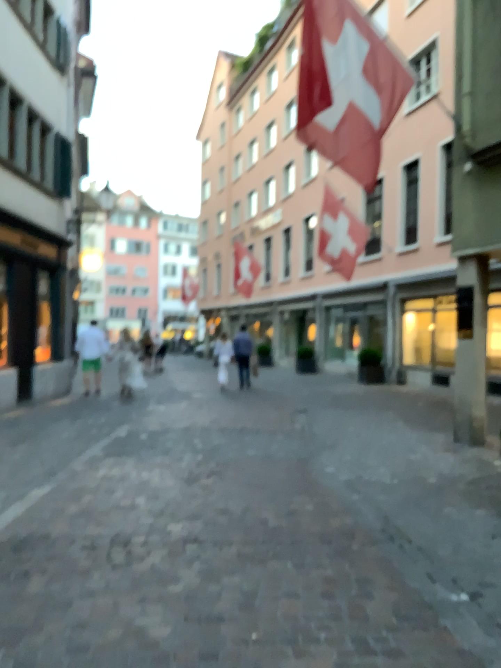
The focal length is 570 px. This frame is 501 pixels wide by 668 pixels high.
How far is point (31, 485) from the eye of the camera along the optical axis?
4.73 m

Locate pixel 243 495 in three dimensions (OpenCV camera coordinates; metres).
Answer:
(-0.06, 1.38, 4.61)

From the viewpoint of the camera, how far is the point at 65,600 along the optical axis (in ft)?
9.15

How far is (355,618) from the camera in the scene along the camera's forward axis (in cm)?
269

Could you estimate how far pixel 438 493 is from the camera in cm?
484

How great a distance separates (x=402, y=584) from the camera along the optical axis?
122 inches

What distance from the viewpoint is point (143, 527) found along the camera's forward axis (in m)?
3.82

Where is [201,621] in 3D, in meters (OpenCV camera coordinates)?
(-0.22, 1.35, 2.59)

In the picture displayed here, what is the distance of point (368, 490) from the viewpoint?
488 centimetres

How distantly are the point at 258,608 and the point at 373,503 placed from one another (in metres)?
2.05

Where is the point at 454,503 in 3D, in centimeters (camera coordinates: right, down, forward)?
(166, 143, 458)

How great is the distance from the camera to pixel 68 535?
3.68 metres

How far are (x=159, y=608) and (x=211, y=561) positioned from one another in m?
0.61

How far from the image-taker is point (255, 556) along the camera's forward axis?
3.38 m
